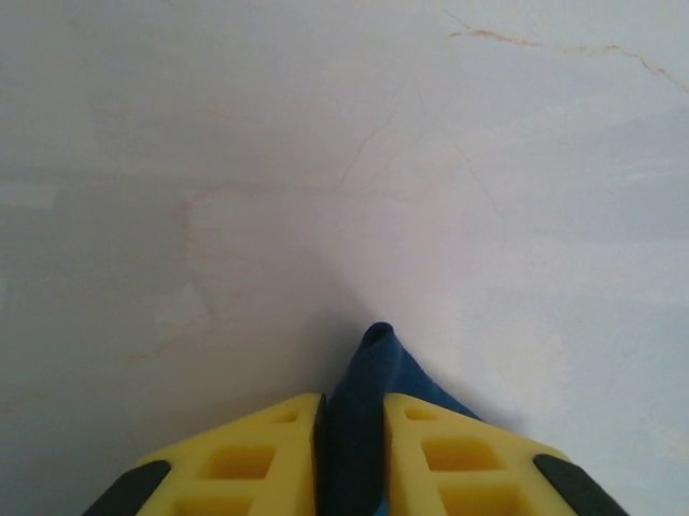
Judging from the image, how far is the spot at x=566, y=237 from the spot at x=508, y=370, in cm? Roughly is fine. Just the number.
5
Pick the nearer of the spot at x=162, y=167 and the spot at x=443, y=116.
spot at x=162, y=167
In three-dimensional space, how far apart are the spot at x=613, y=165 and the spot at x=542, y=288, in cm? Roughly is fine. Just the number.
6
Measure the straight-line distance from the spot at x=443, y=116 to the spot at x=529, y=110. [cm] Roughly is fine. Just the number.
3
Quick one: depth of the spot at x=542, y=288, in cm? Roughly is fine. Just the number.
13
